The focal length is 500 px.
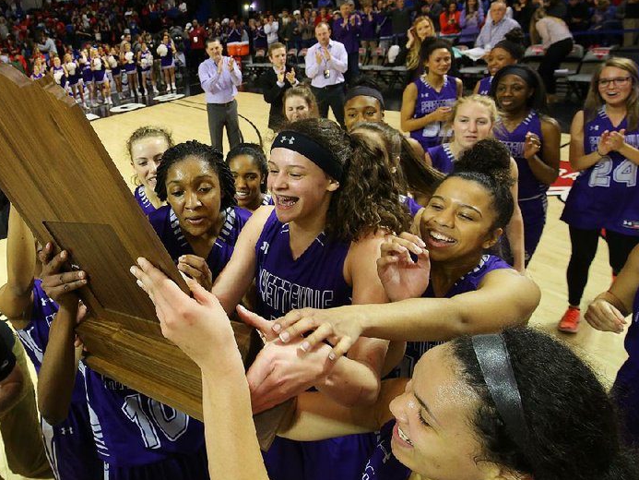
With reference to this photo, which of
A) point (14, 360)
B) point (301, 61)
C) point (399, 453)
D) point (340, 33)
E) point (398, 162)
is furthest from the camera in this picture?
point (301, 61)

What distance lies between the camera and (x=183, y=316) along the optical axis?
27.0 inches

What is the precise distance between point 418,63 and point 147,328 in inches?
178

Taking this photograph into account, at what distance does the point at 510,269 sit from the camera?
5.20ft

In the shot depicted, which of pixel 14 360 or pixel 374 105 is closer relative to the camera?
pixel 14 360

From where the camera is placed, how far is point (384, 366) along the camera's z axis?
4.50ft

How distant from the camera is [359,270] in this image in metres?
1.45

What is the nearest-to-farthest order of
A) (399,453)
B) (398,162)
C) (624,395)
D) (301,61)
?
(399,453) < (624,395) < (398,162) < (301,61)

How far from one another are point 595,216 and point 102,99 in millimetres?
13863

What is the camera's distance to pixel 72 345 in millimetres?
1266

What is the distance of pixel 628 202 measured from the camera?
9.65 feet

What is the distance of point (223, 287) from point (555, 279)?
10.2ft

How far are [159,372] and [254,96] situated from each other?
484 inches

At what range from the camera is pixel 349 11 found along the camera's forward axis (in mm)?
10394

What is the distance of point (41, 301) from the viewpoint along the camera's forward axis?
171 cm

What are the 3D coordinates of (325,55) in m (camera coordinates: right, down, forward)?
(0.07, -2.47, 6.78)

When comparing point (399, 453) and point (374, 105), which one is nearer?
point (399, 453)

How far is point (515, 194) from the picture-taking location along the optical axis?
2634mm

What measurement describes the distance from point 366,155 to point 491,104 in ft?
4.51

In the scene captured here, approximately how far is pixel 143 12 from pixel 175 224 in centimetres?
2269

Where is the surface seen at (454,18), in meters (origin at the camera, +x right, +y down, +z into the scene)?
(2.87, -4.73, 10.78)

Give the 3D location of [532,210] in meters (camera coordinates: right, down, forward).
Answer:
(1.33, -0.18, 3.15)

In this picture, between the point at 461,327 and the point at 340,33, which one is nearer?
the point at 461,327
